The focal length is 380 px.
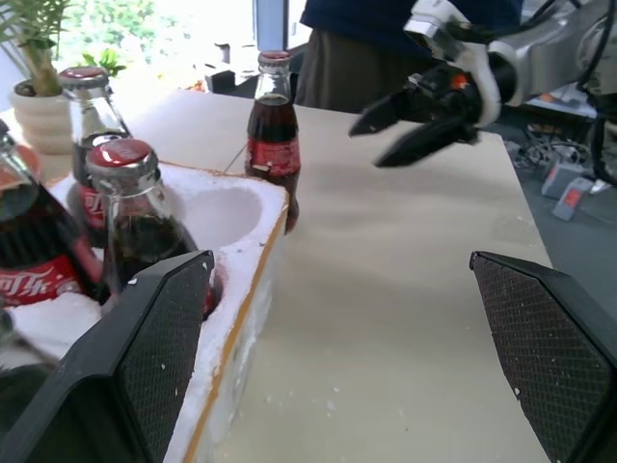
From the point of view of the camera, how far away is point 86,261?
0.22 meters

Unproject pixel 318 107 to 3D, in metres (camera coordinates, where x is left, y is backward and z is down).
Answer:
(-0.025, -0.796, -0.262)

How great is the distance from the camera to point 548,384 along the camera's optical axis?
0.07m

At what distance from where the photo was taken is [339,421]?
25.4cm

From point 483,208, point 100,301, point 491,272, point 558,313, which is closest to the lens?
point 558,313

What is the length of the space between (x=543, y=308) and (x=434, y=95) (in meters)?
0.29

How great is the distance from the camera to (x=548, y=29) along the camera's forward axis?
0.29 m

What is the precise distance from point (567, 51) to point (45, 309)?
0.39 m

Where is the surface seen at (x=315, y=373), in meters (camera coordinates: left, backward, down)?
(-0.007, -0.279, 0.103)

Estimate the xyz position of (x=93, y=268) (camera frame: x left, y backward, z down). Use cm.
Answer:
(12.5, -22.3, 2.1)

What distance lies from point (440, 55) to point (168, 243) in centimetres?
25.9

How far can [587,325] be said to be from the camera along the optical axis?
0.06 m

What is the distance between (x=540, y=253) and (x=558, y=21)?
228 mm

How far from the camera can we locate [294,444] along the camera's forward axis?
0.24 m

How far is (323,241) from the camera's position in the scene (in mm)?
396

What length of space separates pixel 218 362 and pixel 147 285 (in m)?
0.12

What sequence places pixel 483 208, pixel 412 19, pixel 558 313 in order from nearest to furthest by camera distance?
pixel 558 313, pixel 412 19, pixel 483 208

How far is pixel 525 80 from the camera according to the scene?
0.965 feet

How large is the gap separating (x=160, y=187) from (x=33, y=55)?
0.43m

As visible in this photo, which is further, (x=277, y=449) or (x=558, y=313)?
(x=277, y=449)

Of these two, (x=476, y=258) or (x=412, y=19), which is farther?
(x=412, y=19)

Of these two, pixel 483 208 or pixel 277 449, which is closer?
pixel 277 449

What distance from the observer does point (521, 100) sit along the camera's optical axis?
0.30 meters
